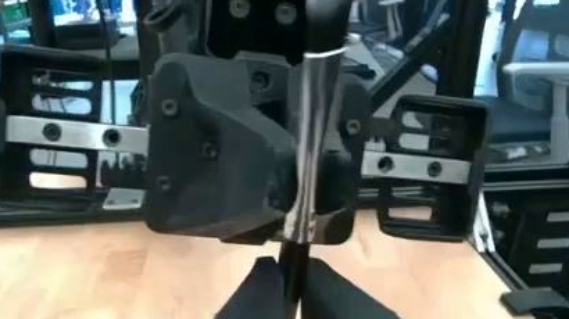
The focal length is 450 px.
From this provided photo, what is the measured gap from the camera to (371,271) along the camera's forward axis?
0.49 metres

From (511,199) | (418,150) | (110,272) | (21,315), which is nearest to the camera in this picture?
(418,150)

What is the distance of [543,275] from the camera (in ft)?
2.23

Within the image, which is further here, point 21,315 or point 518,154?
point 518,154

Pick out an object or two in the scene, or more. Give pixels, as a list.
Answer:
- stick [312, 107]

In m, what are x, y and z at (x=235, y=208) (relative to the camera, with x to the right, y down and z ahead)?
(-0.014, 0.014, 0.126)

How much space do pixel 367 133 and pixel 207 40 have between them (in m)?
0.07

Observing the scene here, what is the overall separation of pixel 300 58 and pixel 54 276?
0.42m

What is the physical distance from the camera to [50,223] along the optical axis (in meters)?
0.57

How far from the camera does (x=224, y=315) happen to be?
0.236 feet

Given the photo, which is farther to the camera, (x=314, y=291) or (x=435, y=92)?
(x=435, y=92)

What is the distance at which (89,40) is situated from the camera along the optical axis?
0.97 metres

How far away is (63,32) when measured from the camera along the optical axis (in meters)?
0.96

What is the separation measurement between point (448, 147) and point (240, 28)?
0.10 metres

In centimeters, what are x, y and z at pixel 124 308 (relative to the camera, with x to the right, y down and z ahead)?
(-15.9, 14.8, 42.3)

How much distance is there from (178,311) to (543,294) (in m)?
0.35

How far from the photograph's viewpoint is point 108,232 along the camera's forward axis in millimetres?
556

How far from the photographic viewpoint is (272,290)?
0.08m
